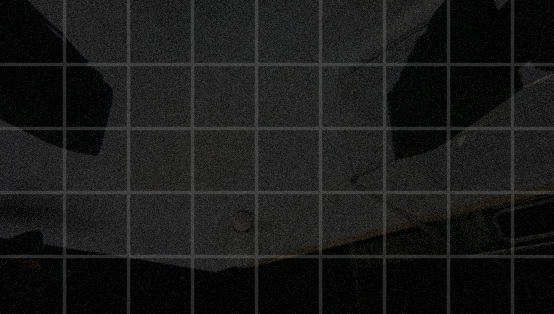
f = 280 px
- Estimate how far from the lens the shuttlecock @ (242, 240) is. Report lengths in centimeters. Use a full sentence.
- The range from the camera to the shuttlecock @ (242, 240) is 39.5 cm.
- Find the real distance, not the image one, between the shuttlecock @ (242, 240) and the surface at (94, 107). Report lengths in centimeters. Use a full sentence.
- The distance separating the shuttlecock @ (242, 240) and the surface at (94, 107) is roughly 33.9 cm.
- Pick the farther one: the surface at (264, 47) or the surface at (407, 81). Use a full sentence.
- Ranking the surface at (264, 47) and the surface at (407, 81) by depth, the farther comes out as the surface at (264, 47).
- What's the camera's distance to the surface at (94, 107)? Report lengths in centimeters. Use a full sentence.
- The distance between the lens and the surface at (94, 107) is 8.2 cm.
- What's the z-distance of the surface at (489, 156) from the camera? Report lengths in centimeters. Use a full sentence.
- Relative to the camera, the surface at (489, 156) sits at a depth of 27.6 cm.
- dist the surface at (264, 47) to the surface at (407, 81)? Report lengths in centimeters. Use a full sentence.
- A string stretched from the surface at (264, 47) to the surface at (407, 81) would measure 11.4 cm.
